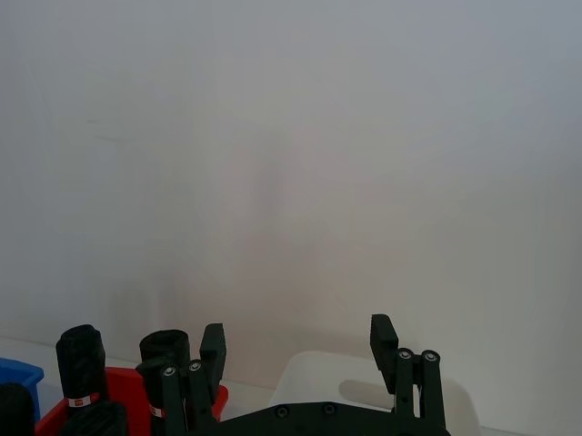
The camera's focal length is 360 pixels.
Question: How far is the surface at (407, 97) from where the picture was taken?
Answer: 0.392 meters.

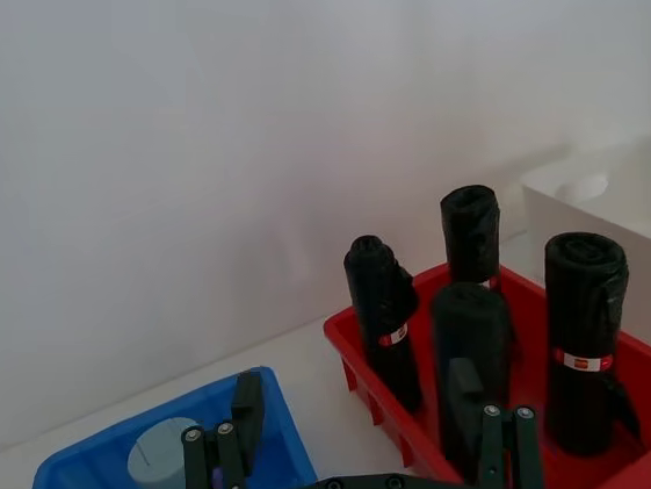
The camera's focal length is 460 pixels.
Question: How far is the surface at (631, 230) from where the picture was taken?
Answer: 0.352 meters.

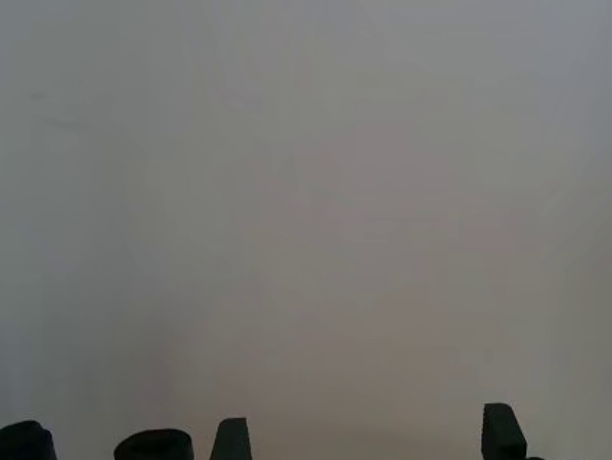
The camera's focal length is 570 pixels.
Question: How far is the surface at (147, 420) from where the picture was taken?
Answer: 0.553 meters.

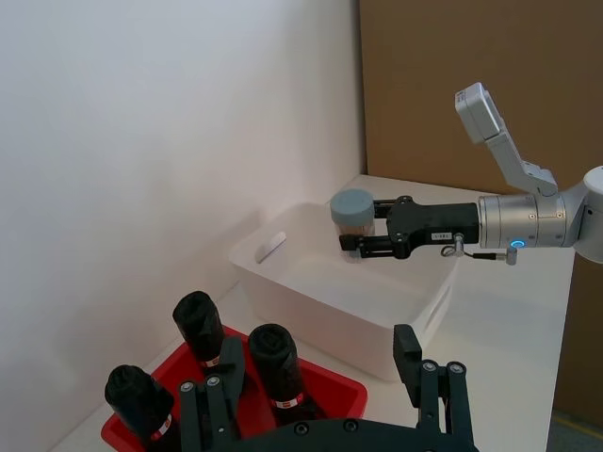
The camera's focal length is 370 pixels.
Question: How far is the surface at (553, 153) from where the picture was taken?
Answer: 0.729 meters.

